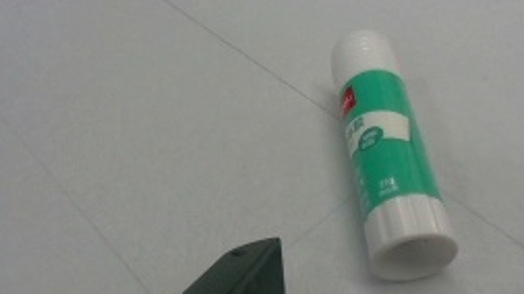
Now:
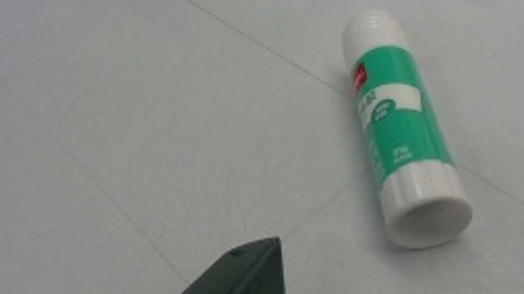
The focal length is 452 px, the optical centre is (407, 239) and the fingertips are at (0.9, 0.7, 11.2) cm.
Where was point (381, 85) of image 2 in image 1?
[369, 112]
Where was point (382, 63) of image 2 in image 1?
[370, 88]
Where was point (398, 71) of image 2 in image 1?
[387, 97]
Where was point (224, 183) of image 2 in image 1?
[205, 204]
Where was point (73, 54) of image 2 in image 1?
[51, 59]
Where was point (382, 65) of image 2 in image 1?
[370, 90]
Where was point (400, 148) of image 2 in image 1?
[387, 179]
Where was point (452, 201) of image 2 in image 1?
[438, 238]
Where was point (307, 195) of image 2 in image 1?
[290, 220]
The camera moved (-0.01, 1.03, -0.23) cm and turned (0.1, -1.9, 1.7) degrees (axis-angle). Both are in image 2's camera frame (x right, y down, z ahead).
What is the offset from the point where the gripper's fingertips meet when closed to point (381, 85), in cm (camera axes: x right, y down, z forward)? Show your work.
Same point in image 1: (369, 112)
Lens distortion: small
Corrected for the turn = (369, 112) rotated by (-0.1, 1.9, -1.7) degrees = (380, 114)
Disparity in y = 114 - 85 = 29 px
Pixels from centre = 114 - 239 = -125 px
Depth = (focal length · move down - pixels from centre · move ahead) / disparity = (452 · 1.03 - (-125) · (-0.23)) / 29 = (465.56 - 28.75) / 29 = 436.81 / 29 = 15.1 cm
Right of the camera = (x - centre x) · depth / focal length = (381 - 407) · 15.1 / 452 = -0.9 cm
Down from the camera = (y - centre y) · depth / focal length = (85 - 239) · 15.1 / 452 = -5.1 cm
Offset = (right, down, depth) - fingertips = (-0.9, -5.1, 15.1) - (0.9, 0.7, 11.2) = (-1.8, -5.8, 3.9) cm
Would the fingertips close on that exact spot? no
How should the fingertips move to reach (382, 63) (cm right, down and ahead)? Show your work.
Same point in image 1: (370, 88)
Lens distortion: small
Corrected for the turn = (370, 88) rotated by (-0.1, 1.9, -1.7) degrees = (381, 90)
Disparity in y = 90 - 63 = 27 px
Pixels from centre = 90 - 239 = -149 px
Depth = (focal length · move down - pixels from centre · move ahead) / disparity = (452 · 1.03 - (-149) · (-0.23)) / 27 = (465.56 - 34.27) / 27 = 431.29 / 27 = 16.0 cm
Right of the camera = (x - centre x) · depth / focal length = (382 - 407) · 16.0 / 452 = -0.9 cm
Down from the camera = (y - centre y) · depth / focal length = (63 - 239) · 16.0 / 452 = -6.2 cm
Offset = (right, down, depth) - fingertips = (-0.9, -6.2, 16.0) - (0.9, 0.7, 11.2) = (-1.8, -6.9, 4.8) cm
Would the fingertips close on that exact spot? no
